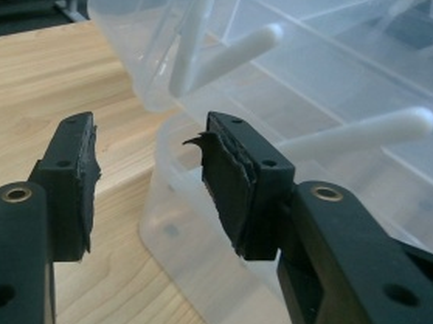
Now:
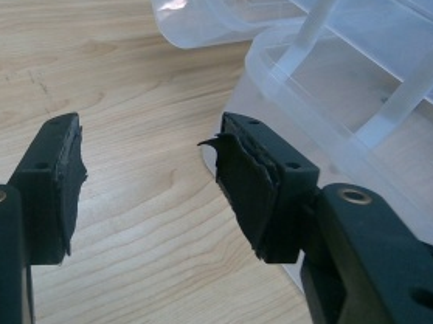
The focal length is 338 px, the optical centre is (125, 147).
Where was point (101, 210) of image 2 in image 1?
hidden
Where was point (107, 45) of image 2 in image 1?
[40, 121]
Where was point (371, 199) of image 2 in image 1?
on the gripper
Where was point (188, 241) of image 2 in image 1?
out of view
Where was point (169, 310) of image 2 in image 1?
out of view
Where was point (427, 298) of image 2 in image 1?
on the gripper
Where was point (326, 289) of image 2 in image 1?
on the gripper
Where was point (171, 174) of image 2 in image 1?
[108, 259]
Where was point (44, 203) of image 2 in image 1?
on the gripper
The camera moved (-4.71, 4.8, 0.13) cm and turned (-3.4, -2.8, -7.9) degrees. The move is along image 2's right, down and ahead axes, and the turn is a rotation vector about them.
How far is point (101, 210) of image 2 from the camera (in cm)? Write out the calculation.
In image 1: hidden, so can't triangulate
Estimated depth ≈ 23.1 cm
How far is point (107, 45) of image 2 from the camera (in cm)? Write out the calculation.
In image 1: (40, 121)
Lens distortion: small
Without the rotation = (40, 121) rotated by (3.4, 2.8, 7.9) degrees = (62, 91)
Shift in y = 91 - 45 = 46 px
Pixels from centre = 91 - 147 = -56 px
Depth = (focal length · move down - pixels from centre · move ahead) / shift = (338 · 4.8 - (-56) · 0.13) / 46 = (1622.4 - (-7.28)) / 46 = 1629.68 / 46 = 35.4 cm
